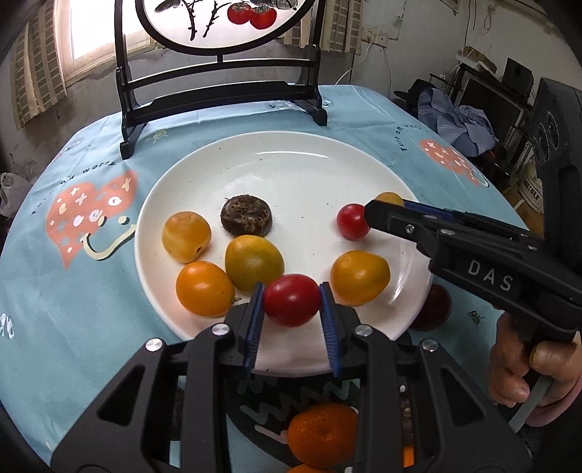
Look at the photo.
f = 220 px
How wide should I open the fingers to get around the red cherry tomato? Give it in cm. 2.9 centimetres
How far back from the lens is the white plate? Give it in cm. 25.2 centimetres
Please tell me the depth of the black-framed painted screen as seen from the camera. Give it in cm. 32.4 centimetres
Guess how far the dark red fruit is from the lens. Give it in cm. 13.2 centimetres
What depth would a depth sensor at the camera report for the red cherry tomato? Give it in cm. 10.1 centimetres
